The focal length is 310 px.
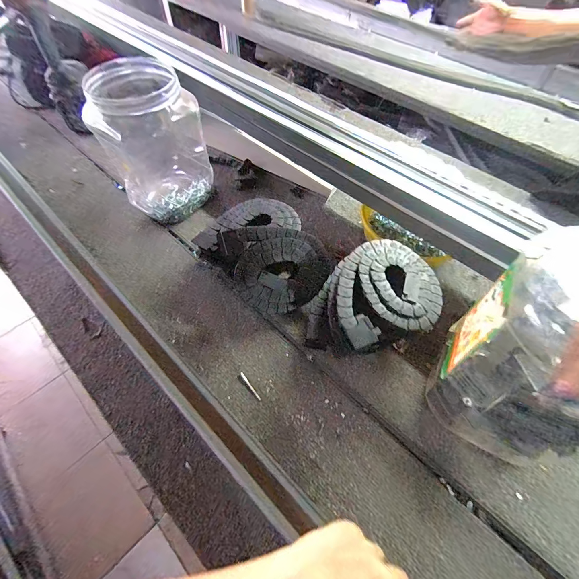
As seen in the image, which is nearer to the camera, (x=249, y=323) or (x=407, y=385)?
(x=407, y=385)

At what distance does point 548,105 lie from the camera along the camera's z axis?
3.936 feet

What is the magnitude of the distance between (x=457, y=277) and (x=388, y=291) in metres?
0.228

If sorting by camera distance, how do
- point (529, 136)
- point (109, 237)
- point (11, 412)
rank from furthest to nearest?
point (11, 412) → point (529, 136) → point (109, 237)

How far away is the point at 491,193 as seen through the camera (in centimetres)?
49.3

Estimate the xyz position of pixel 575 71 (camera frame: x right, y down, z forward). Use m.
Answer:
(1.161, -0.882, 1.242)

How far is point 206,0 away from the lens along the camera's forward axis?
2046 mm

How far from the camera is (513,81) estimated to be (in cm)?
138.7

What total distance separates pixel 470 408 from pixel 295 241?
0.310 meters

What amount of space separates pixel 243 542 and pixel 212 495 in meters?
0.061

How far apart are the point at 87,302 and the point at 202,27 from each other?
239.7cm

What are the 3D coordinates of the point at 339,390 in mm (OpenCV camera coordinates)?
(72, 145, 442)

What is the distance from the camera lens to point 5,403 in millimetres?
1647

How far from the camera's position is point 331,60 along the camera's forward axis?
1.627m

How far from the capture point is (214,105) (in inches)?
27.34

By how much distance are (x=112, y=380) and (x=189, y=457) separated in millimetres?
167

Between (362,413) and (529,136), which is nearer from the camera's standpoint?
(362,413)

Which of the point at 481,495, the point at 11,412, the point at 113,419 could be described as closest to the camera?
the point at 481,495

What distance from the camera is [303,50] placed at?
1715 mm

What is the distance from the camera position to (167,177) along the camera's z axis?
2.382 ft

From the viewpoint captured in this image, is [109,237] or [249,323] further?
[109,237]

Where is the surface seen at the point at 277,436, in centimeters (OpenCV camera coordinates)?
(-1.6, 19.7, 40.9)

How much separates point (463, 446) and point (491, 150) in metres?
1.538
